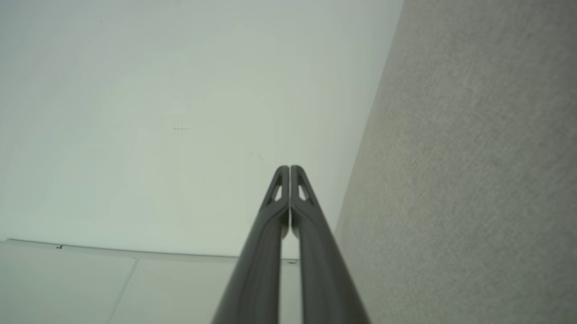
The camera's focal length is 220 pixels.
distance from camera to the point at 476,189 = 16 centimetres.
the point at 167,177 z distance from camera = 72 centimetres.
range to the point at 42,100 = 58 centimetres.
